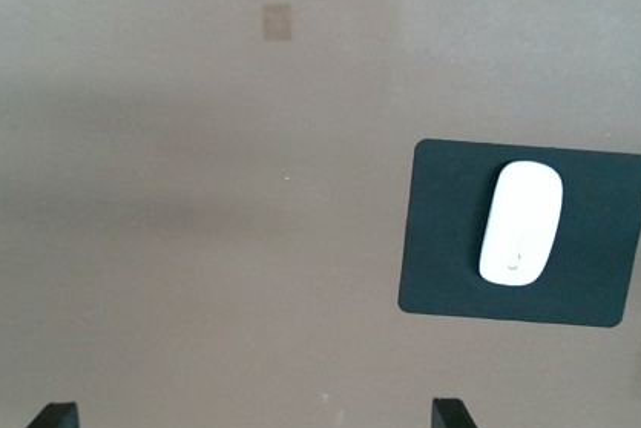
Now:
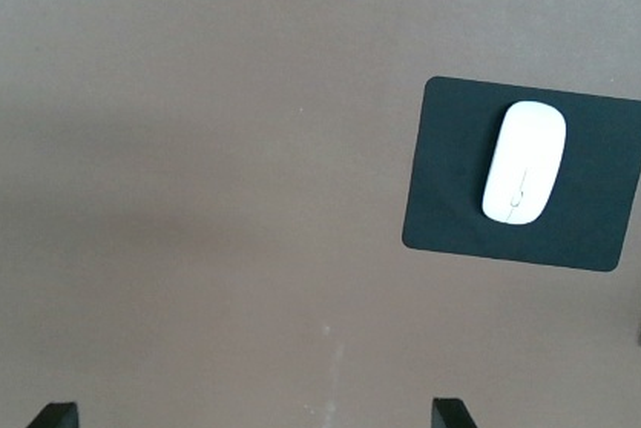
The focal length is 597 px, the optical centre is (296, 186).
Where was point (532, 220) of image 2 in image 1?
[532, 281]
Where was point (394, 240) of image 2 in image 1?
[390, 304]
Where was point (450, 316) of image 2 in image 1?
[451, 379]
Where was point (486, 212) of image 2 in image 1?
[484, 275]
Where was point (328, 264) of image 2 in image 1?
[323, 332]
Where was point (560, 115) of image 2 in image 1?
[556, 174]
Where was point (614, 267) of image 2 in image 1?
[618, 323]
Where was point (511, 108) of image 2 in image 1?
[504, 169]
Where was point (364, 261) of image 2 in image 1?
[360, 328]
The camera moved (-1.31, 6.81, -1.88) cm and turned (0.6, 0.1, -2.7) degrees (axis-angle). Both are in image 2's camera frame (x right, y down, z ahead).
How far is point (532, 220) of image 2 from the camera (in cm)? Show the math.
In image 1: (532, 281)
Lens distortion: small
With the camera's turn undone = (532, 281) rotated by (-0.6, -0.1, 2.7) degrees = (526, 298)
Disparity in y = 298 - 220 = 78 px
Pixels from centre = 298 - 186 = 112 px
Depth = (focal length · move down - pixels from centre · move ahead) / disparity = (597 · 6.81 - 112 · (-1.88)) / 78 = (4065.57 - (-210.56)) / 78 = 4276.13 / 78 = 54.8 cm
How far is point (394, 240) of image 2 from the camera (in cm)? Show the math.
In image 1: (390, 304)
Lens distortion: small
With the camera's turn undone = (390, 304) rotated by (-0.6, -0.1, 2.7) degrees = (383, 315)
Disparity in y = 315 - 240 = 75 px
Pixels from centre = 315 - 186 = 129 px
Depth = (focal length · move down - pixels from centre · move ahead) / disparity = (597 · 6.81 - 129 · (-1.88)) / 75 = (4065.57 - (-242.52)) / 75 = 4308.09 / 75 = 57.4 cm
